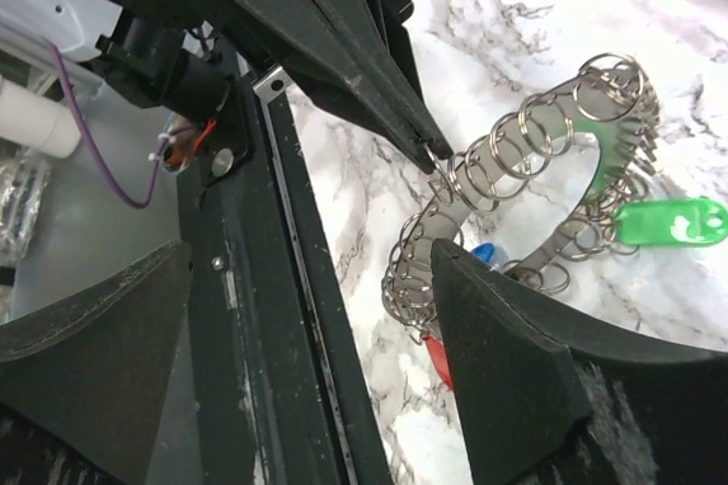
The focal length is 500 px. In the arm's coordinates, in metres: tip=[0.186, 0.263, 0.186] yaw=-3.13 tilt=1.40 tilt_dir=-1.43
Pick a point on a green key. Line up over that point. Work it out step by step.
Green key: at (687, 222)
Going straight down, the gripper lands at: (512, 337)
Gap right in the image ≈ 0.095 m
Gap up in the image ≈ 0.038 m
Image right, in the arm's axes = (cos(yaw), sin(yaw)) = (cos(-3.13), sin(-3.13)) = (-1.000, -0.012)
Image up, in the arm's axes = (-sin(yaw), cos(yaw)) = (0.012, -1.000)
Move = gap right * image right + gap up * image up = 0.095 * (-1.000, -0.012) + 0.038 * (0.012, -1.000) = (-0.095, -0.039) m
New position = tip + move = (0.186, 0.263) + (-0.095, -0.039) = (0.091, 0.224) m
Length of the move = sqrt((-0.095)^2 + (-0.039)^2) = 0.103 m
Lined up before the move (within 0.02 m)? 0.103 >= 0.02, so no
